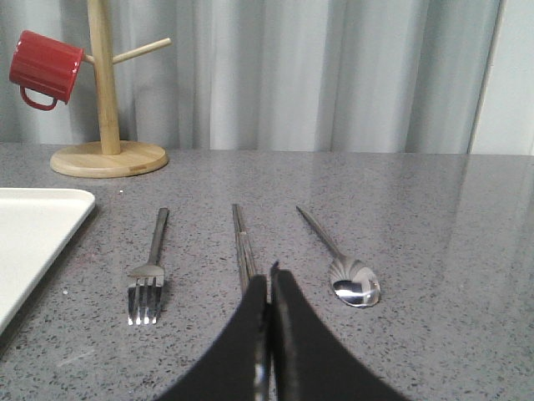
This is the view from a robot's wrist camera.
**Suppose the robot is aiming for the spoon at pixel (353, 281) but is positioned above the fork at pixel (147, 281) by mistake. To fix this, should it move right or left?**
right

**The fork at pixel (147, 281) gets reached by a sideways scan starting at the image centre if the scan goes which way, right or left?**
left

